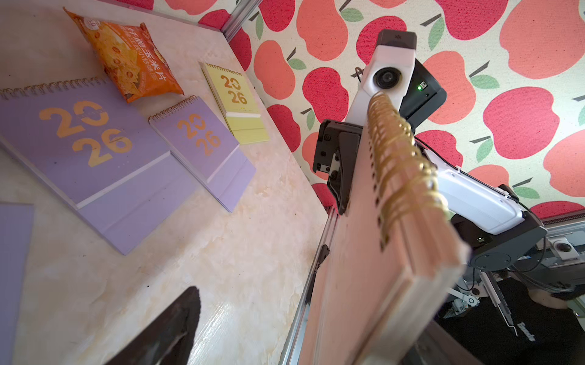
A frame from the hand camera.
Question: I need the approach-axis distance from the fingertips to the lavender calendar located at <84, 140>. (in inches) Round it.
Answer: 8 in forward.

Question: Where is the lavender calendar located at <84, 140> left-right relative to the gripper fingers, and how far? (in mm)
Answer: Maybe 279 mm to the left.

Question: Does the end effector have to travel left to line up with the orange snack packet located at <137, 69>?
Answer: yes

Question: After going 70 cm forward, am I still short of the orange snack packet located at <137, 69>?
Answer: no

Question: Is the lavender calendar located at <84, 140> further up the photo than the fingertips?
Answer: Yes.

